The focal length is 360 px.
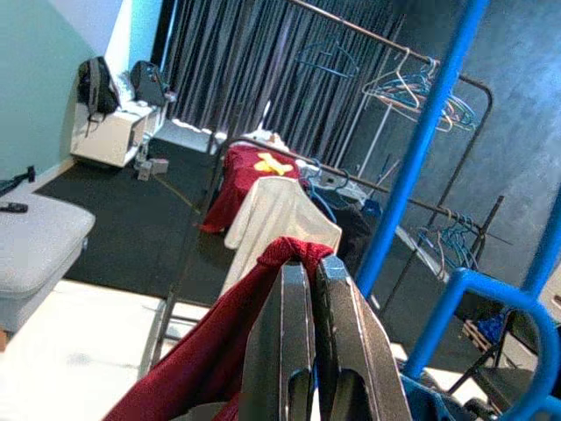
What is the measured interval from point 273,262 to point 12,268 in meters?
1.15

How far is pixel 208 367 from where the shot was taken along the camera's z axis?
0.375 feet

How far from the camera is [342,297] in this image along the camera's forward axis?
0.08 metres

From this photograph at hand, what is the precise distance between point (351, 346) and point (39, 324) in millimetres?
1537

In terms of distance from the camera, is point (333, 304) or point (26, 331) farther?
point (26, 331)

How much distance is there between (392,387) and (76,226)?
1.44 m

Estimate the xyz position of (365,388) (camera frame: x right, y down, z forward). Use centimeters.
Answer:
(1.5, 3.2, 6.4)

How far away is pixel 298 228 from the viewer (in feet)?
3.75

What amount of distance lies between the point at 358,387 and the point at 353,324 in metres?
0.01

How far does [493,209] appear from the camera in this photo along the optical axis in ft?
4.17

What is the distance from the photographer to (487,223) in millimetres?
1297

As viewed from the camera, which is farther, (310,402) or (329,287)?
(329,287)

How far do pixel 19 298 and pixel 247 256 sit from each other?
0.68 meters

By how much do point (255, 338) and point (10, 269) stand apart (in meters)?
1.18

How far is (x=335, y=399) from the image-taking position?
0.07 meters

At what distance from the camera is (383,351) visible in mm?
71

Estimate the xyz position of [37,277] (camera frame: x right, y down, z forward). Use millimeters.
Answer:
(-704, 195, 1015)

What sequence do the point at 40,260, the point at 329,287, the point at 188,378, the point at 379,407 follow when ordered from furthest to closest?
the point at 40,260, the point at 188,378, the point at 329,287, the point at 379,407

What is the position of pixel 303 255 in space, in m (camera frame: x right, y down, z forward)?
(0.006, 0.013, 0.103)

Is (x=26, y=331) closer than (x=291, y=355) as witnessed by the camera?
No

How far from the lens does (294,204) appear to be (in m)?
1.14

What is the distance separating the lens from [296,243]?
0.11 metres

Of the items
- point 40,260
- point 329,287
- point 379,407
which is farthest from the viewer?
point 40,260
